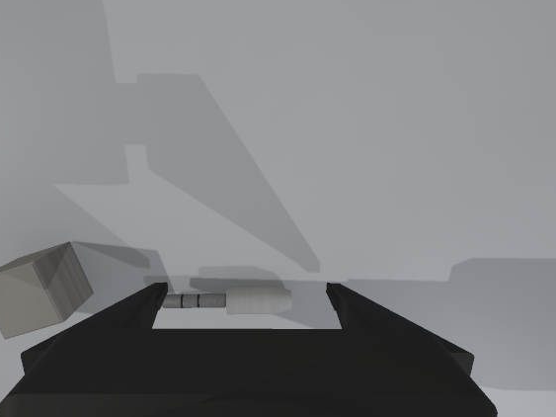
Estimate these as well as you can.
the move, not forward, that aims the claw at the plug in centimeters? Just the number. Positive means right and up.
-0.5, -0.4
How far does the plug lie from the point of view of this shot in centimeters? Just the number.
14.7
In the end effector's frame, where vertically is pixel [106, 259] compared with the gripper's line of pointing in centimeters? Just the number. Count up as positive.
0.9
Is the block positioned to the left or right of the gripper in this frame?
left
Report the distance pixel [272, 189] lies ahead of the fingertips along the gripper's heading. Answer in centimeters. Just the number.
1.0
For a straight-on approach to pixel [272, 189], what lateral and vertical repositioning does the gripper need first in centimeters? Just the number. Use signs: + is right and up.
1.1, 4.3
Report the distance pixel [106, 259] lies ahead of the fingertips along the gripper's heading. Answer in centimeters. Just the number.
0.9
